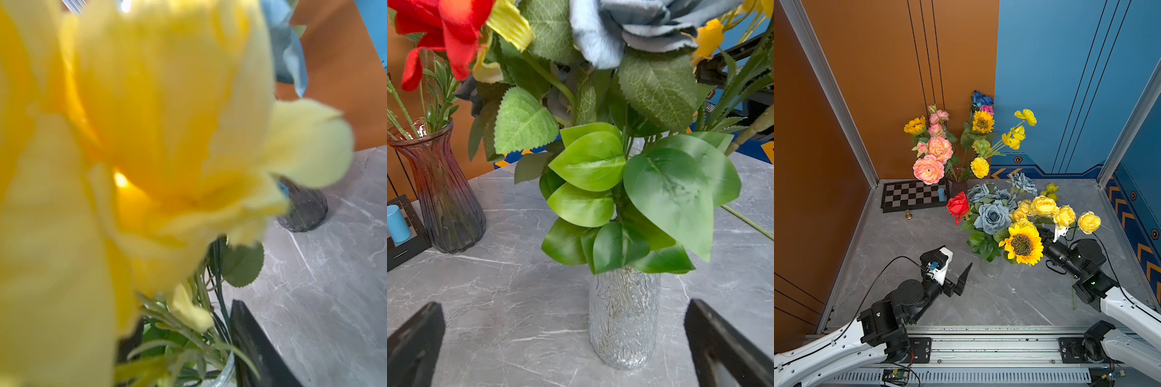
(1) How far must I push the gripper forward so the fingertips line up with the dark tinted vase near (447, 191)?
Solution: 0.302 metres
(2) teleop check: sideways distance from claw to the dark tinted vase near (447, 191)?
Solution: Left by 0.199 metres
